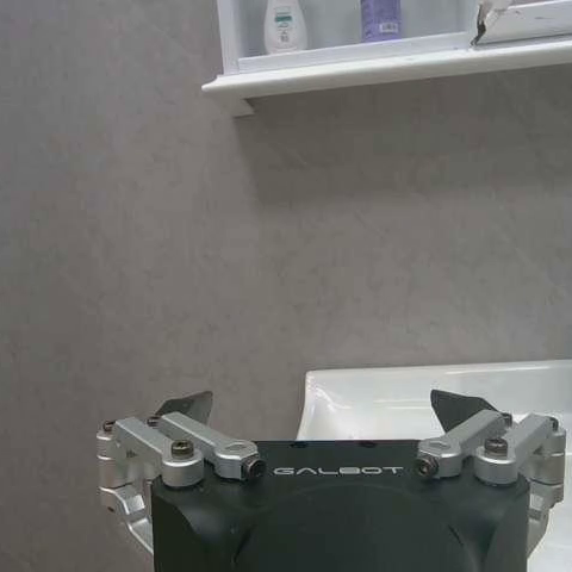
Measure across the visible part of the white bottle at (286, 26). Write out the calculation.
Physical span ≈ 4.7 cm
Endpoints: (265, 26), (305, 26)
Apparent span = 305 − 265 = 40 px
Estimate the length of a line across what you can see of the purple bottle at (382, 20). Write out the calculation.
Physical span ≈ 4.3 cm
Endpoints: (362, 20), (400, 20)
Apparent span = 400 − 362 = 38 px
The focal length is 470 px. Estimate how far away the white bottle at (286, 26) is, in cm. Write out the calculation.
Depth = focal length × physical span / apparent span = 470 × 4.7 / 40 = 55.2 cm
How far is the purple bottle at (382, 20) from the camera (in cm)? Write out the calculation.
Depth = focal length × physical span / apparent span = 470 × 4.3 / 38 = 53.2 cm
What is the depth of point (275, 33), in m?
0.533
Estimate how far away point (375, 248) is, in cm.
65.2
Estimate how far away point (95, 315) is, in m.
0.724
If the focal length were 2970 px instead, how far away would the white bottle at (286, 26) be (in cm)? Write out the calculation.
Depth = focal length × physical span / apparent span = 2970 × 4.7 / 40 = 349.0 cm
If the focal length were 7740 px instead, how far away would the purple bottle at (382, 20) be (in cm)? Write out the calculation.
Depth = focal length × physical span / apparent span = 7740 × 4.3 / 38 = 875.8 cm
